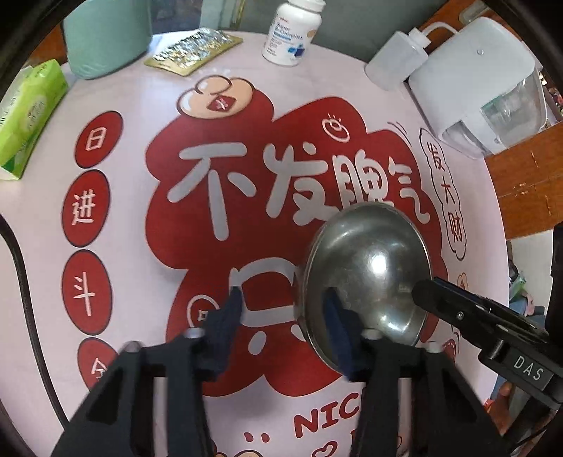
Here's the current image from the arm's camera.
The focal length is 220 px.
line length the steel bowl near (366, 277) to point (326, 199) (mm): 79
line length point (194, 321) to point (307, 236) (mm): 107
line length point (208, 230) to point (276, 110) (mm): 133
line length point (329, 357) to point (360, 217) (mm): 82
depth reading for the steel bowl near (366, 277) (mm): 132
camera proximity point (360, 217) vs point (329, 357): point (329, 357)
viewer distance to point (208, 230) (mm): 149
